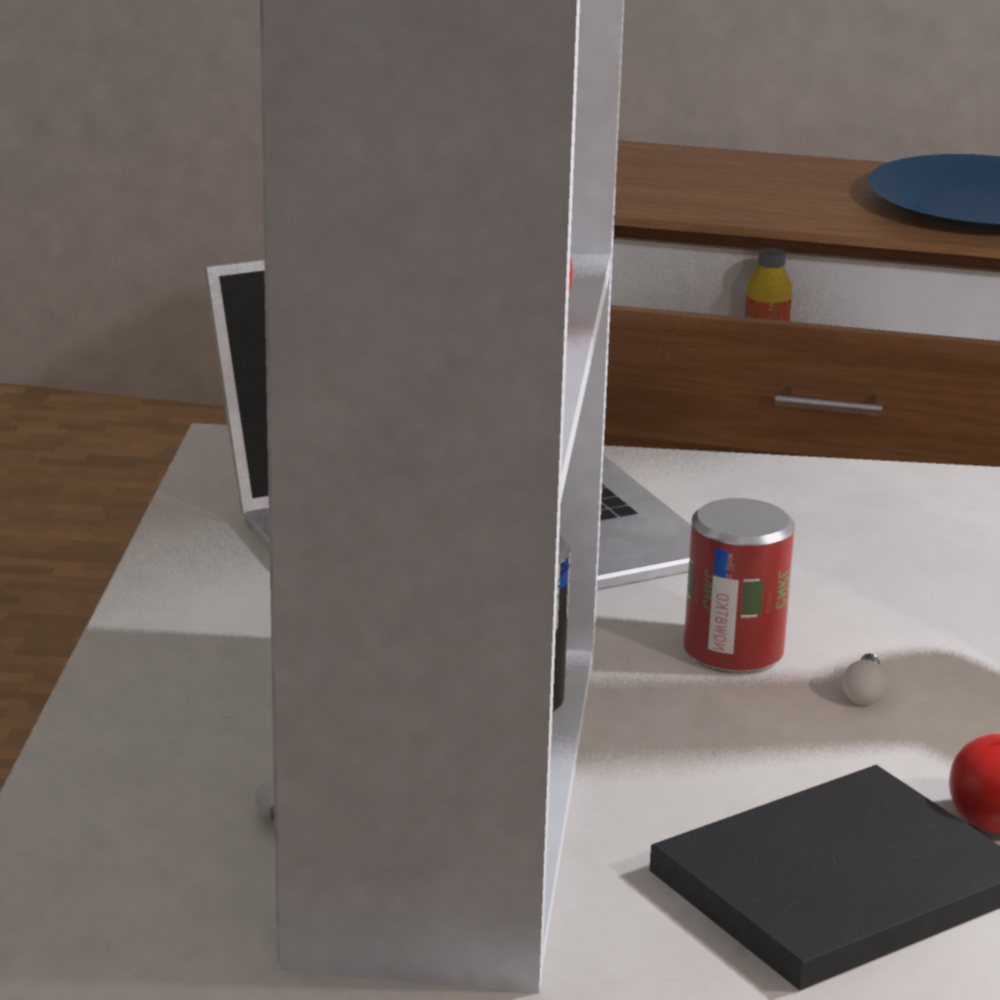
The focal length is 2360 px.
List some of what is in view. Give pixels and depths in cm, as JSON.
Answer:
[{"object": "can", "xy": [738, 585], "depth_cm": 167.4}, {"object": "box", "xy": [834, 874], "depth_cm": 143.6}]

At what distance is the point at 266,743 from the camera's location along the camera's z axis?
160.2 centimetres

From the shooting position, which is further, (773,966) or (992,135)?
(992,135)

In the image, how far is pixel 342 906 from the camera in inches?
52.97

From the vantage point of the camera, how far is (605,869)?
1.473 metres

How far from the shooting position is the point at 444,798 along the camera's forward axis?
51.49 inches

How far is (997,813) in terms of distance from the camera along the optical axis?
1493mm

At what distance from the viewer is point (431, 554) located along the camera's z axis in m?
1.246

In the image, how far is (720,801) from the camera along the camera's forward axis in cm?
154.9

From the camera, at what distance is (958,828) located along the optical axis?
1487 mm

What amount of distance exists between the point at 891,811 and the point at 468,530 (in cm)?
41.8

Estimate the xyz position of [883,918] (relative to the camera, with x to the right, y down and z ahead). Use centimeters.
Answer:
(22.7, 24.8, 139.5)

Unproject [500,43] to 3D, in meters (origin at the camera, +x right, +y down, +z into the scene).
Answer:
(0.000, -0.219, 1.129)

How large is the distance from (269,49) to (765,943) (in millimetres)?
597

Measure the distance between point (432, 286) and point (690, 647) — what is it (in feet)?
1.972

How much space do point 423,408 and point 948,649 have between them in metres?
0.673

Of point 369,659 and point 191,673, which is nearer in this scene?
point 369,659
